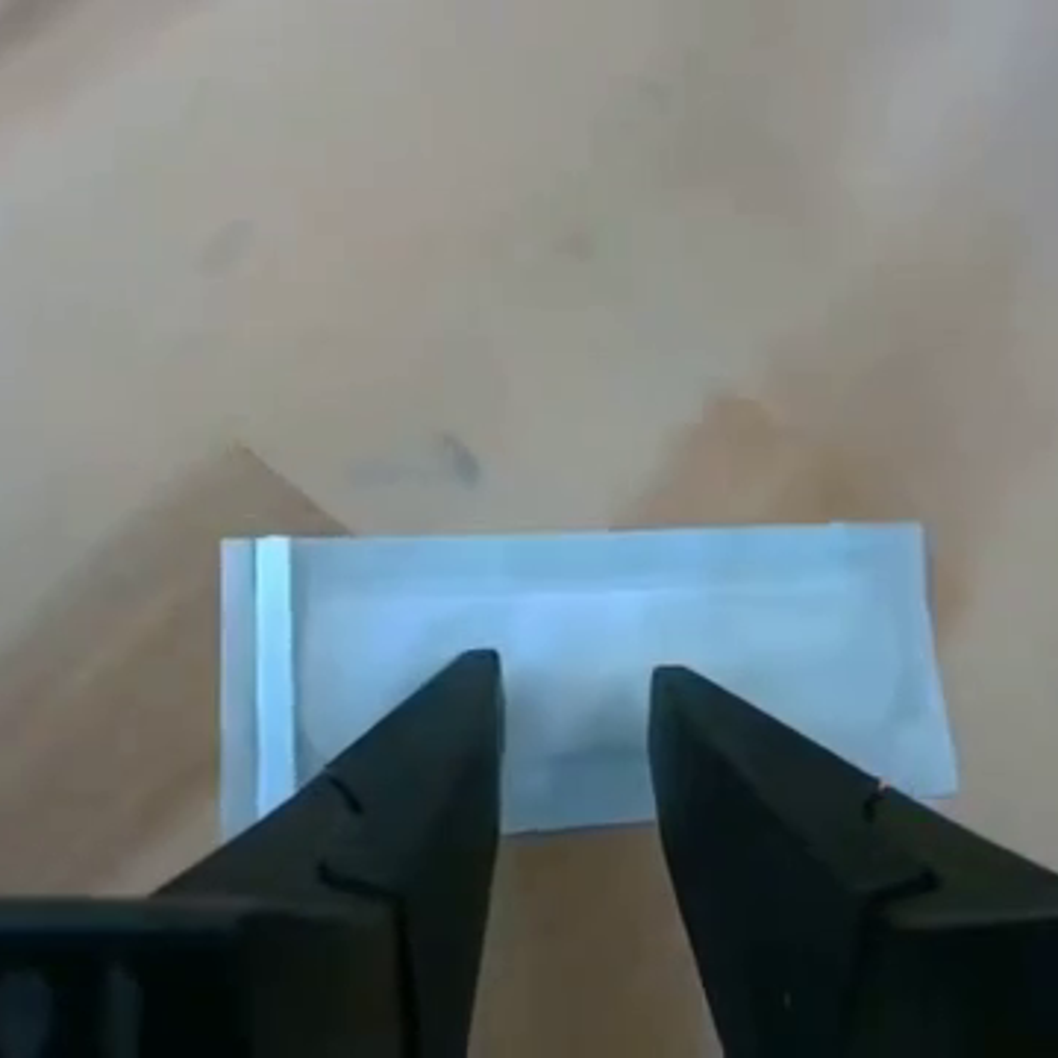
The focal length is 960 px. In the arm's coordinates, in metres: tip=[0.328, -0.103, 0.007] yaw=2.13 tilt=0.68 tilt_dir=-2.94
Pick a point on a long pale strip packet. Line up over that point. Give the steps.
Long pale strip packet: at (706, 601)
Spot straight below the gripper: (558, 705)
Gap right in the picture: about 0.019 m
Gap up in the picture: about 0.013 m
Picture right, in the arm's axes = (cos(yaw), sin(yaw)) = (cos(2.13), sin(2.13)) = (-0.531, 0.848)
Picture up, in the arm's axes = (-sin(yaw), cos(yaw)) = (-0.848, -0.531)
Move = gap right * picture right + gap up * picture up = 0.019 * (-0.531, 0.848) + 0.013 * (-0.848, -0.531) = (-0.021, 0.009) m
Goal = tip + move = (0.328, -0.103) + (-0.021, 0.009) = (0.307, -0.094) m
Length of the move = sqrt((-0.021)^2 + 0.009^2) = 0.023 m
Lined up to begin with (within 0.02 m)? 0.023 >= 0.02, so no
